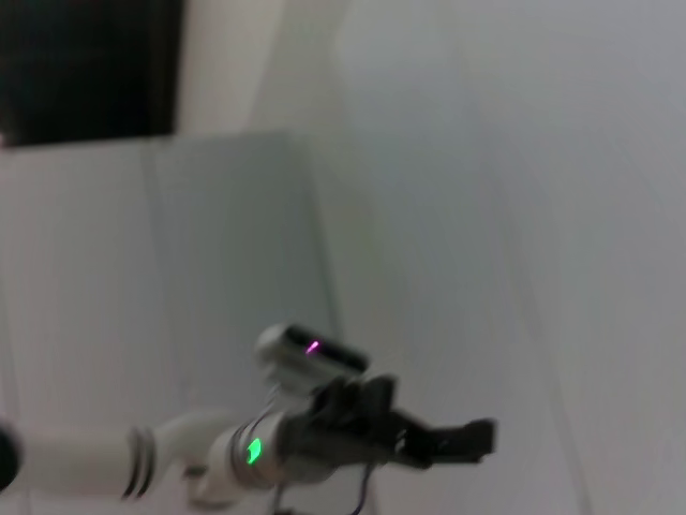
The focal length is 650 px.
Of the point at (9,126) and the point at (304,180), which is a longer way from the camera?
point at (9,126)
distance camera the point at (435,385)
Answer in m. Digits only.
1.07
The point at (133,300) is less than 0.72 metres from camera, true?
No
